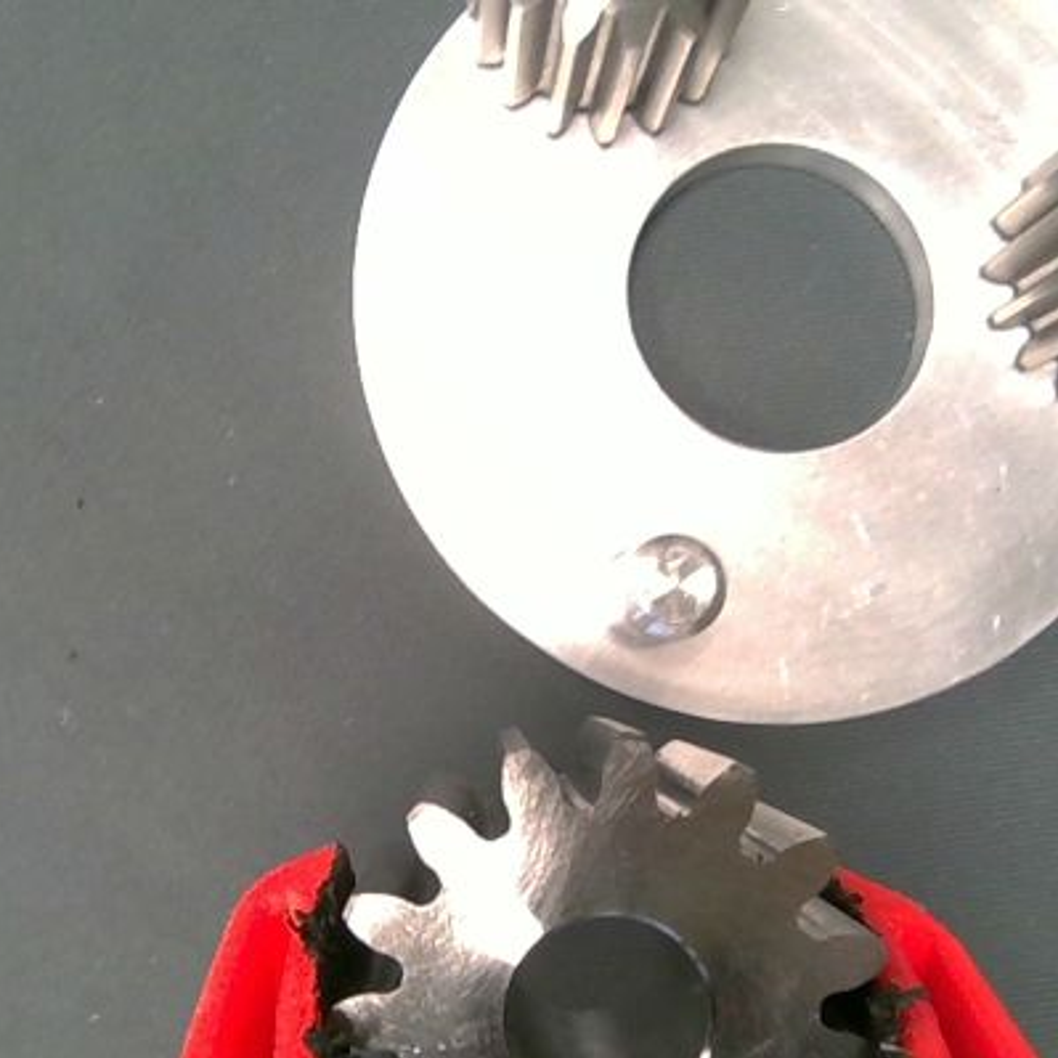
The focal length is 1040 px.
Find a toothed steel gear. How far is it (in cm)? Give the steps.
Location: (608, 1022)
Endpoints: (353, 997), (825, 997)
Apparent size = 825 - 353 = 472 px
Physical size ~ 3.5 cm
Distance from the camera = focal length * physical size / apparent size = 1040 * 3.5 / 472 = 7.7 cm
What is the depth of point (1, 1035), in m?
0.163
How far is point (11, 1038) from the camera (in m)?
0.163
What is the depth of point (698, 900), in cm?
7.6
